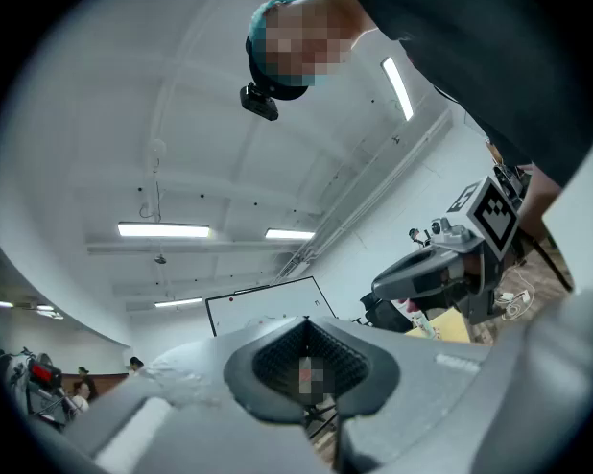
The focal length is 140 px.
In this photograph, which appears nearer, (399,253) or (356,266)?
(399,253)

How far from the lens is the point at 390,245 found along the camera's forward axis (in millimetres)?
3336

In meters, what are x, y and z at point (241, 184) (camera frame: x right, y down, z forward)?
(-1.100, -1.045, 2.719)

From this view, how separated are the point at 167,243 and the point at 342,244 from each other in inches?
179.56

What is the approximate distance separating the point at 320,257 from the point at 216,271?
11.301 ft

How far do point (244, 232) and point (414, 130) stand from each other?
5.082m

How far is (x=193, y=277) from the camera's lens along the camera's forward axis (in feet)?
12.547

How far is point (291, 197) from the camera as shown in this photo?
3.537m

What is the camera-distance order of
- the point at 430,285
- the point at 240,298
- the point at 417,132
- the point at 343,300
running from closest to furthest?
the point at 430,285 < the point at 240,298 < the point at 417,132 < the point at 343,300

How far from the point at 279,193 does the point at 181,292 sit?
4.488 m

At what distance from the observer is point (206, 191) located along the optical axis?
2405mm

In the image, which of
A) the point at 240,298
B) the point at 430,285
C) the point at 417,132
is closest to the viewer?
the point at 430,285

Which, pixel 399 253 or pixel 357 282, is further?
pixel 357 282

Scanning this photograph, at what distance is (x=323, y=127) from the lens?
248.8cm

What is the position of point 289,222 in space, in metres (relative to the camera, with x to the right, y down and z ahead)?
(-0.209, -0.433, 4.185)

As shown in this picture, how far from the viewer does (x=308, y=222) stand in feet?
14.933

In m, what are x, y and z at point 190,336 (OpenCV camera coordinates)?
(-3.633, 3.330, 3.702)

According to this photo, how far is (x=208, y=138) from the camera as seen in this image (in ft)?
6.039

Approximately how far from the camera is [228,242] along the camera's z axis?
135.64 inches

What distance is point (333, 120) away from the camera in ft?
7.957

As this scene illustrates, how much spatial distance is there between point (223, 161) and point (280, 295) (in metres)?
2.350

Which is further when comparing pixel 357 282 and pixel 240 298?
pixel 357 282

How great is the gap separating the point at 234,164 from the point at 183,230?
1.431m
